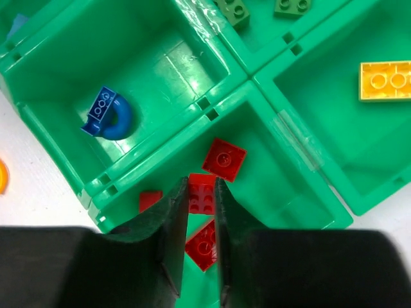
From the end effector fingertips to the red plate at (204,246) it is 10.8 centimetres.
